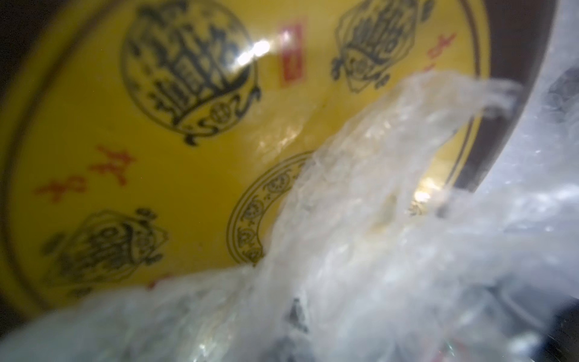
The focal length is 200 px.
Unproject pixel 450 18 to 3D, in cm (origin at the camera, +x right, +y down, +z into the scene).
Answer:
(5.4, -4.9, 6.6)

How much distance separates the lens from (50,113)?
0.157 ft

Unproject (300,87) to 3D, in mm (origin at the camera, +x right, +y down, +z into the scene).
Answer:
(5, -28, 67)

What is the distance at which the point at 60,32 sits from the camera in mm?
43

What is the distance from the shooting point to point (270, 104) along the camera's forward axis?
0.220 ft

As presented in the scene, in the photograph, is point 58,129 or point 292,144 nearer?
point 58,129

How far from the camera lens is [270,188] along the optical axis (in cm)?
9.1

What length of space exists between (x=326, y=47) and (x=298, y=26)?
0.011 m

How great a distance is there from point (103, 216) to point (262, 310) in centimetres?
7.6

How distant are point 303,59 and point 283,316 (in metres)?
0.081

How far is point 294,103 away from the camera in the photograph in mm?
70

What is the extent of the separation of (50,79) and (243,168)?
0.174 ft

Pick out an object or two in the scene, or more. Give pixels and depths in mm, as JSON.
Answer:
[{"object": "plate", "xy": [194, 175], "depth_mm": 74}]

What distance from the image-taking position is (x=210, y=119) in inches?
2.45

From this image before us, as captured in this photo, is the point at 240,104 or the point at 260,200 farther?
the point at 260,200

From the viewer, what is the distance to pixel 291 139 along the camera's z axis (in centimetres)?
7.9

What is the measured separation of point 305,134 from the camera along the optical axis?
7.9 centimetres
